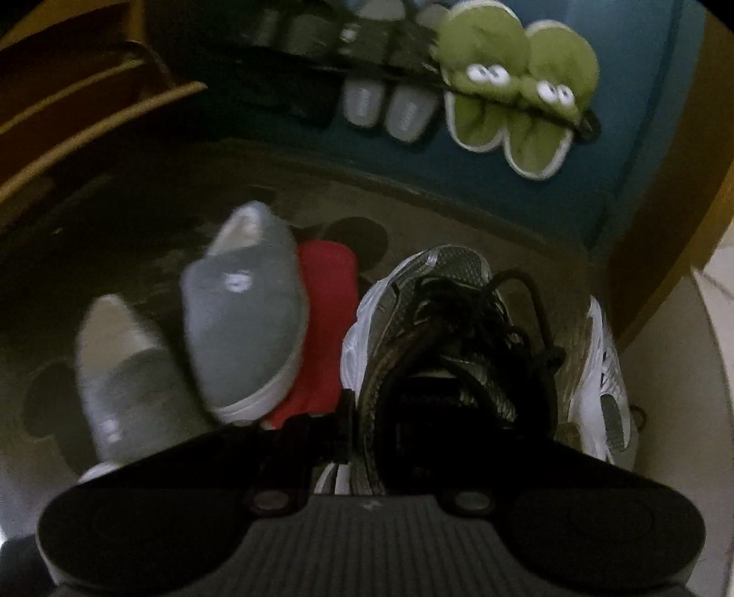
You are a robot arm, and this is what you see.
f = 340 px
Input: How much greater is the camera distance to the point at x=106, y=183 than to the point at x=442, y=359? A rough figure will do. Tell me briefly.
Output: My estimate is 42 cm.
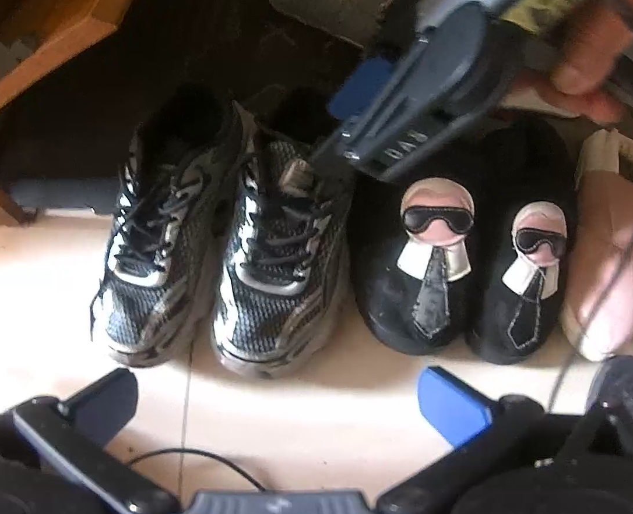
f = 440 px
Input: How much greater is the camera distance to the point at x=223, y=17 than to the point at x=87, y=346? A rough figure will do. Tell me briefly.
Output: My estimate is 14 cm.
